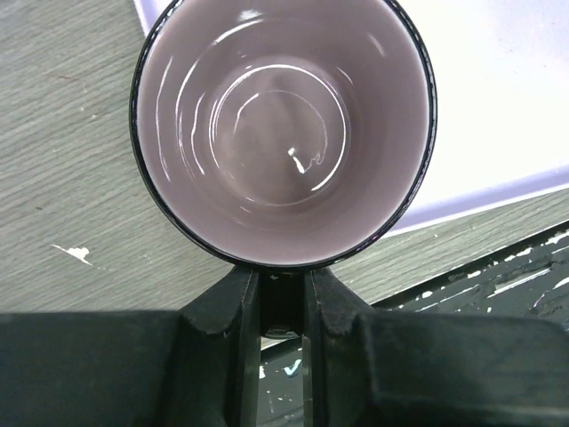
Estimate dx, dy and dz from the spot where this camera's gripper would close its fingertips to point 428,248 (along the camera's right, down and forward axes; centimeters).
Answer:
(8.8, 0.3, 5.7)

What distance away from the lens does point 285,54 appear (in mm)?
127

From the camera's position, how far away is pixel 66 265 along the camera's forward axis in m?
0.196

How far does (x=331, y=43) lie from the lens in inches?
4.64

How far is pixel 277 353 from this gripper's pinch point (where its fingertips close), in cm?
9.7

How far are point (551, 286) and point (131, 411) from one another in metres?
0.257

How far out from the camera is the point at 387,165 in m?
0.115

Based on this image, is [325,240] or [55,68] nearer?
[325,240]

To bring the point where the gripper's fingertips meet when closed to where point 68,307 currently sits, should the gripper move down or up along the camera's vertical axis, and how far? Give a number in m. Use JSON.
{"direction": "down", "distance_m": 0.037}

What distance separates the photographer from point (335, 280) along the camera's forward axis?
0.105 metres

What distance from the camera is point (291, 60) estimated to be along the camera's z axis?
0.422 feet

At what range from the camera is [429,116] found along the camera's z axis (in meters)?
0.100

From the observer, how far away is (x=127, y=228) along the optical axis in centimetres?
19.4

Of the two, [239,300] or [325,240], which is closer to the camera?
[239,300]

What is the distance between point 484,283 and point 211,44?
203 mm

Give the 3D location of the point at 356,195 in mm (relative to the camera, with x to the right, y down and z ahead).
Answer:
(25, -7, 124)

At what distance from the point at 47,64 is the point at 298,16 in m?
0.138

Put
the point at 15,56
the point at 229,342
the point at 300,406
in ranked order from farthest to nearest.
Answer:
the point at 300,406, the point at 15,56, the point at 229,342

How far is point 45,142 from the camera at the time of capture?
0.181 m

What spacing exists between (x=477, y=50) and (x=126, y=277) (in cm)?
23.0

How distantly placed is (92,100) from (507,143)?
0.225 meters

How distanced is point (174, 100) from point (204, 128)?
0.019 meters

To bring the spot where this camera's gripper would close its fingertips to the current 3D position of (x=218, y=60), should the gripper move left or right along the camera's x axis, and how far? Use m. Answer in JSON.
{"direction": "left", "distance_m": 0.021}

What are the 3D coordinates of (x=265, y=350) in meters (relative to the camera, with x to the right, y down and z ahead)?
(-0.012, 0.084, 0.216)

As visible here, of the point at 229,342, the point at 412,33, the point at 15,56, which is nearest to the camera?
the point at 229,342

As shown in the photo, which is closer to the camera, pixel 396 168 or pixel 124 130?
pixel 396 168

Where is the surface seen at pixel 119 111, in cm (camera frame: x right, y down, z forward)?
(-8.6, -5.4, 18.0)
